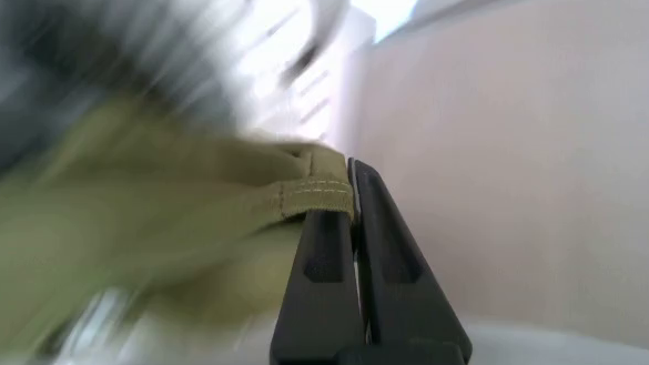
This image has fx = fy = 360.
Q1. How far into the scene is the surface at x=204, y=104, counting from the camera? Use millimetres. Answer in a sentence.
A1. The surface at x=204, y=104 appears at a camera distance of 543 millimetres.

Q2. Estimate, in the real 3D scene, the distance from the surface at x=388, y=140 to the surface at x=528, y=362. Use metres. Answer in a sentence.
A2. Going straight from the surface at x=388, y=140 to the surface at x=528, y=362 covers 0.599 metres.

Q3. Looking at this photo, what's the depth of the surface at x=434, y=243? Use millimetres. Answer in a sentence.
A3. The surface at x=434, y=243 appears at a camera distance of 846 millimetres.

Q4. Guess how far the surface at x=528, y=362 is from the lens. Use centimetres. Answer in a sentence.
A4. Looking through the camera, the surface at x=528, y=362 is about 68.1 centimetres away.

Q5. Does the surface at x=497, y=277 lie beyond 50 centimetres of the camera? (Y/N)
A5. Y

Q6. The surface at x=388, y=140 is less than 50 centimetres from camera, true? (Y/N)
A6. N

